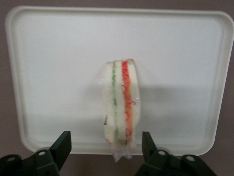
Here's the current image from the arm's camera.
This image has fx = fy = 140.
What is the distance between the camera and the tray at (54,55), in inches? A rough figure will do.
Roughly 10 inches from the viewpoint.

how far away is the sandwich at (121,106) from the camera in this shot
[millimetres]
Approximately 234 millimetres.

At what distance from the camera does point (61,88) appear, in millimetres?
Estimated at 264 millimetres.

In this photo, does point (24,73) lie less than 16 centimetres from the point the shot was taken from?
No.

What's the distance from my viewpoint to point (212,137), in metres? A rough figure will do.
About 0.28 metres.

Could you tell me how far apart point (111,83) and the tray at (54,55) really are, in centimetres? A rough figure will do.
Just about 11 centimetres.

